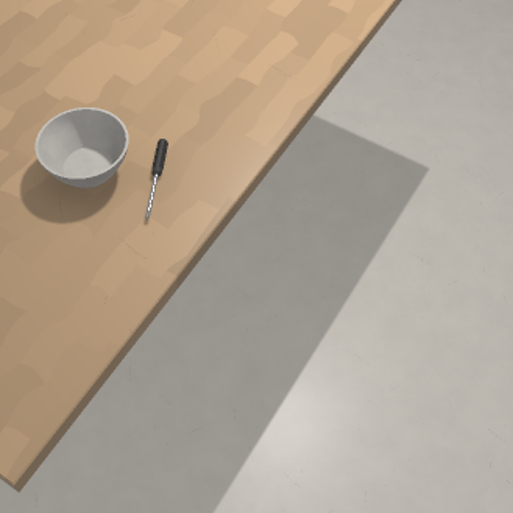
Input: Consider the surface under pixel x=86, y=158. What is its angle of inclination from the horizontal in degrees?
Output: ~0°
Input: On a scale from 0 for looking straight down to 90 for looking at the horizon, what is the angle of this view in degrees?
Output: ~32°
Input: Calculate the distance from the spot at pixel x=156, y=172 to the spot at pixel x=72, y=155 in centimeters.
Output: ~13 cm
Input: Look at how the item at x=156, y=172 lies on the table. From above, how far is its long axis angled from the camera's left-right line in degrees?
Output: ~85°
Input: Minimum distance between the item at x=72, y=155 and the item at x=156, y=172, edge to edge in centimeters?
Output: ~4 cm
